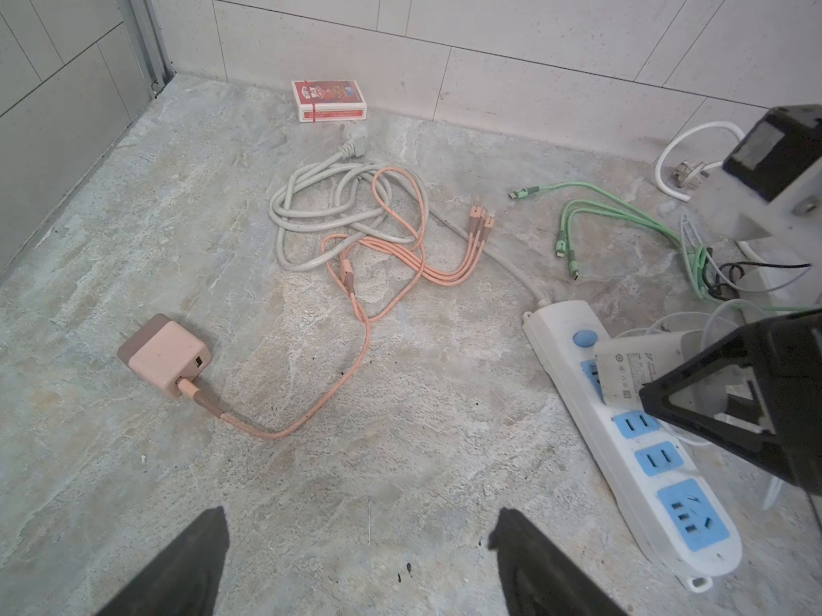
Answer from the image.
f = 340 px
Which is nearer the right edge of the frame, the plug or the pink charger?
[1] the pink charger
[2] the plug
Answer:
2
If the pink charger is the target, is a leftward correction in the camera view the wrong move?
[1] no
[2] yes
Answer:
1
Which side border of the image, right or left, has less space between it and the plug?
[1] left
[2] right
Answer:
2
